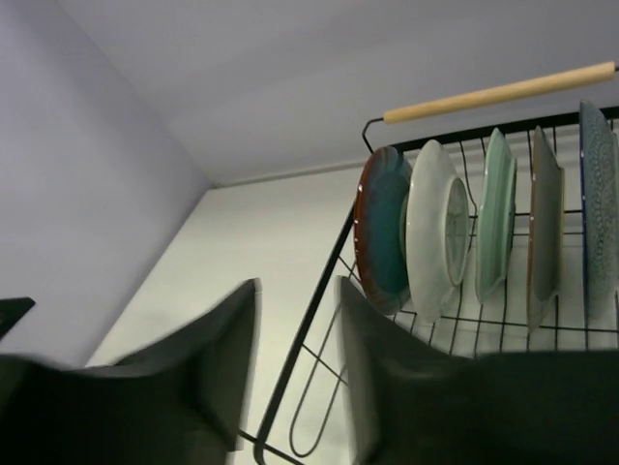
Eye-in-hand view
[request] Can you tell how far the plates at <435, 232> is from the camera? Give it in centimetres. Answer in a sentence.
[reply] The distance from the camera to the plates at <435, 232> is 36.7 cm.
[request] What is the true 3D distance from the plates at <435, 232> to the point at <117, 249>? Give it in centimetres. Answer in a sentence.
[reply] The real-world distance between the plates at <435, 232> and the point at <117, 249> is approximately 76.7 cm.
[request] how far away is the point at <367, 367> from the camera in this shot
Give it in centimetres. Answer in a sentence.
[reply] Along the camera's viewing axis, the point at <367, 367> is 7.5 cm out.
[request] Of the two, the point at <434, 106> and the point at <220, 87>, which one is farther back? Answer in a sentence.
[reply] Given the point at <434, 106> and the point at <220, 87>, the farther one from the lens is the point at <220, 87>.
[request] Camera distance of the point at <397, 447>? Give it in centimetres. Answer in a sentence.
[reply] The distance between the camera and the point at <397, 447> comes out to 6.1 cm.
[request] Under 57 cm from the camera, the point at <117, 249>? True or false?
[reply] false
